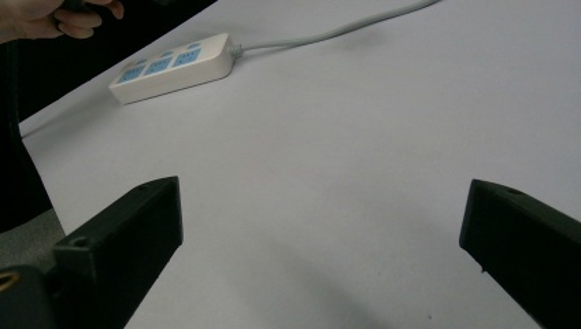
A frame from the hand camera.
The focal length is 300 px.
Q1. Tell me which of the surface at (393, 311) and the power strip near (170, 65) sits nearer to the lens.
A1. surface at (393, 311)

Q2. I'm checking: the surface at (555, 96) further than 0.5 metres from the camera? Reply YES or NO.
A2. NO

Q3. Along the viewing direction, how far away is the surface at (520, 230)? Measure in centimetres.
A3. 6.7

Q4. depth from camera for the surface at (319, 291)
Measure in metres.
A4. 0.164

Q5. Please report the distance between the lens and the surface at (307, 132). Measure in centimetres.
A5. 25.1

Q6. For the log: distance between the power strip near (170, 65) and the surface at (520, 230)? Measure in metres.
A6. 0.385

